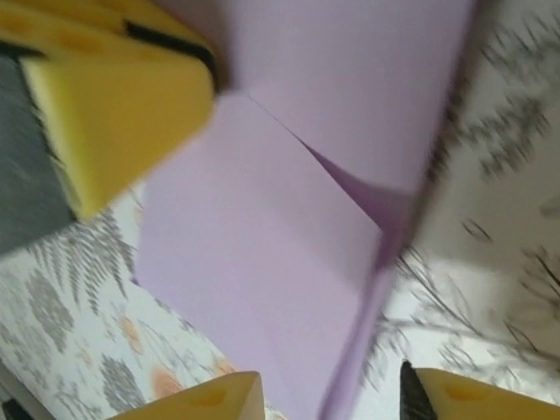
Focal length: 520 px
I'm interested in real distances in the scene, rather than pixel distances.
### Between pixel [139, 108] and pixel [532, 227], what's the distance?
3.1 in.

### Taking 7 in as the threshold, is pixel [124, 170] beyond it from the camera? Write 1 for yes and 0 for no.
0

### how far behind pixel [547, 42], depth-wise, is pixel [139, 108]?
1.4 in.

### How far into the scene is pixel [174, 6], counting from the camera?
5.5 in.

